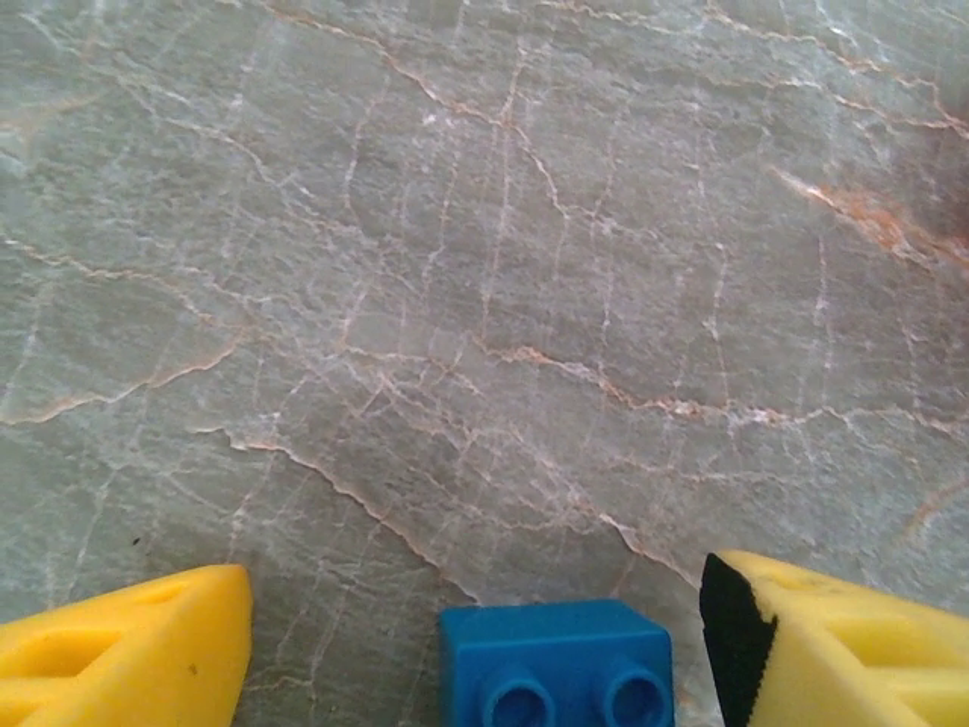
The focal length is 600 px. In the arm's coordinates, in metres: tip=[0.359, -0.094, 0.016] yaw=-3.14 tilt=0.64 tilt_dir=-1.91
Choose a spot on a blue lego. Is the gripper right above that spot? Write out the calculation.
Blue lego: at (583, 662)
Going straight down, the gripper lands at: (476, 577)
Offset right in the image ≈ 0.011 m
Offset up in the image ≈ -0.008 m
Image right, in the arm's axes = (cos(yaw), sin(yaw)) = (cos(-3.14), sin(-3.14)) = (-1.000, -0.002)
Image up, in the arm's axes = (-sin(yaw), cos(yaw)) = (0.002, -1.000)
Move = offset right × image right + offset up × image up = 0.011 × (-1.000, -0.002) + (-0.008) × (0.002, -1.000) = (-0.011, 0.008) m
Target = tip + move = (0.359, -0.094) + (-0.011, 0.008) = (0.348, -0.086) m
Distance to move = √((-0.011)² + 0.008²) = 0.014 m
Lined up (within 0.02 m)? 0.014 < 0.02, so yes
